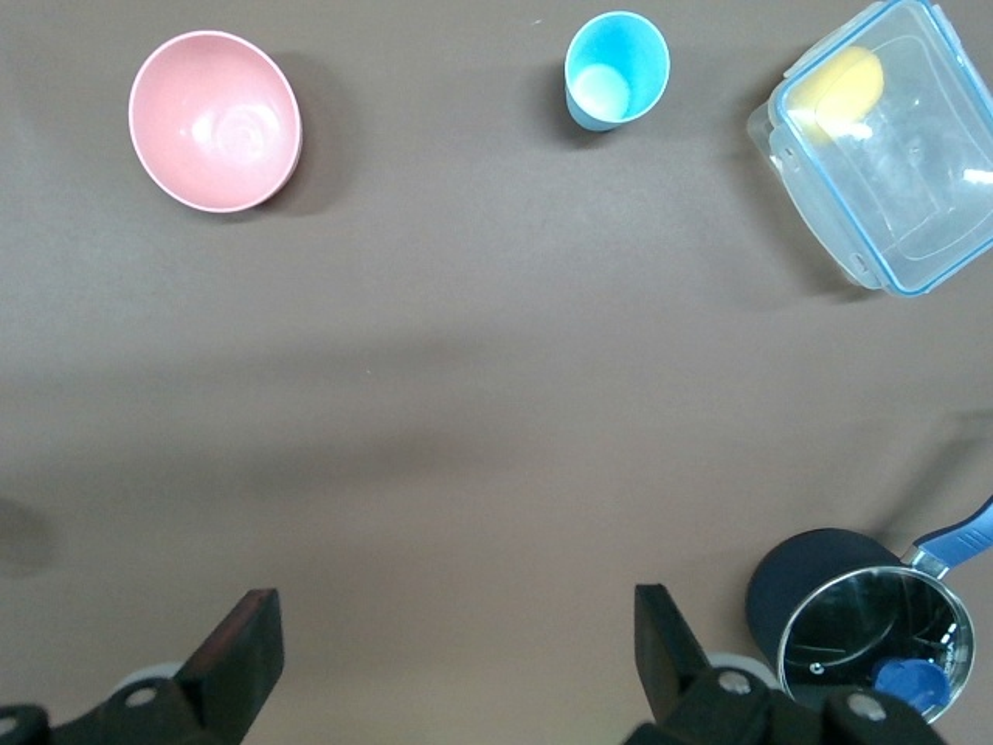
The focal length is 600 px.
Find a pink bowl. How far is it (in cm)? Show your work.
Location: (214, 120)
Edge pixels: (140, 159), (289, 85)
Apparent size = √((289 − 140)² + (159 − 85)²) = 166 px
Actual size ≈ 13.3 cm
Distance from the camera = focal length × actual size ÷ apparent size = 600 × 13.3 ÷ 166 = 48.1 cm
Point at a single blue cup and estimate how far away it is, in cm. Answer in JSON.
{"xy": [618, 72], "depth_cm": 50.6}
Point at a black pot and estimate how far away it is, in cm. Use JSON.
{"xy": [860, 621], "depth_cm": 57.1}
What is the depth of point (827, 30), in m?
0.505
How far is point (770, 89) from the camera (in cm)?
51.3
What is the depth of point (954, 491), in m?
0.578
